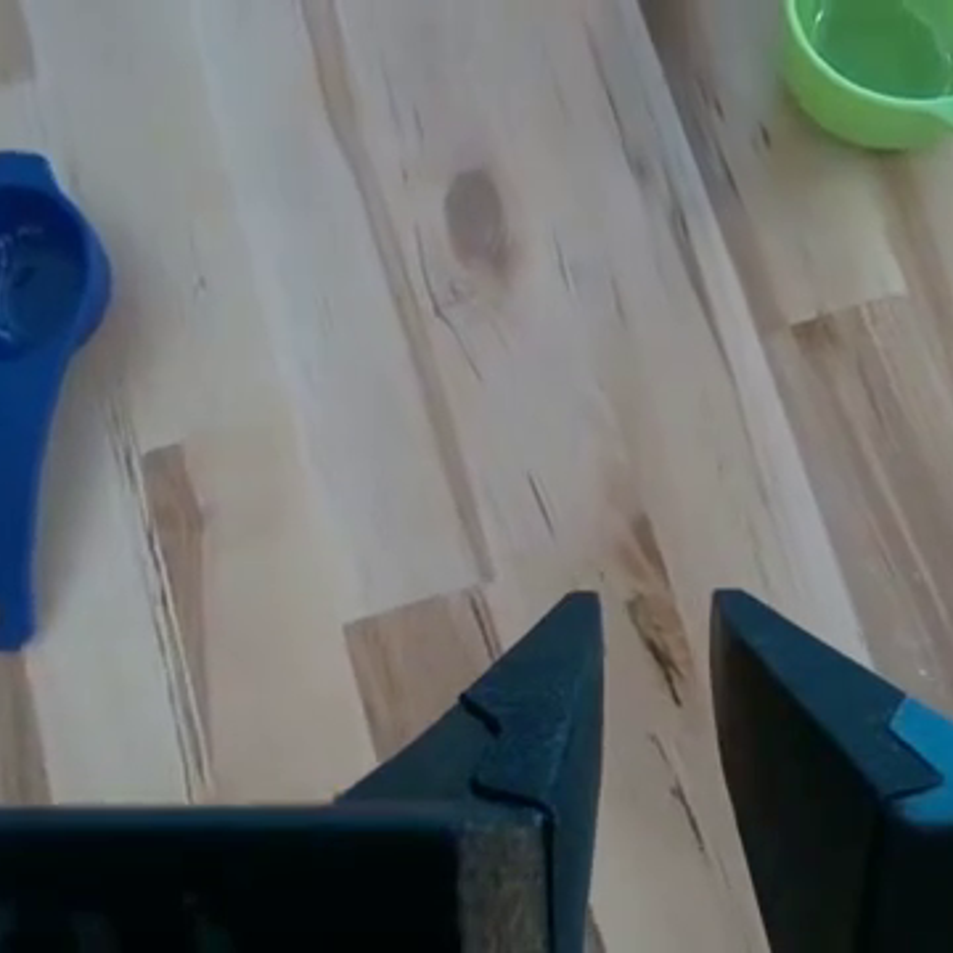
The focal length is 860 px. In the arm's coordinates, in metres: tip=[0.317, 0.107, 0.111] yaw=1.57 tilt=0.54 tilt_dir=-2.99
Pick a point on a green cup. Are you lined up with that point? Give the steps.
Green cup: at (904, 67)
Where the gripper would land: (666, 629)
Error right in the picture: about 0.071 m
Error up in the picture: about 0.160 m
Picture right, in the arm's axes = (cos(yaw), sin(yaw)) = (cos(1.57), sin(1.57)) = (0.001, 1.000)
Picture up, in the arm's axes = (-sin(yaw), cos(yaw)) = (-1.000, 0.001)
Move = error right * picture right + error up * picture up = 0.071 * (0.001, 1.000) + 0.160 * (-1.000, 0.001) = (-0.160, 0.071) m
Goal = tip + move = (0.317, 0.107) + (-0.160, 0.071) = (0.157, 0.178) m
Length of the move = sqrt((-0.160)^2 + 0.071^2) = 0.175 m
Lined up (within 0.02 m)? 0.175 >= 0.02, so no
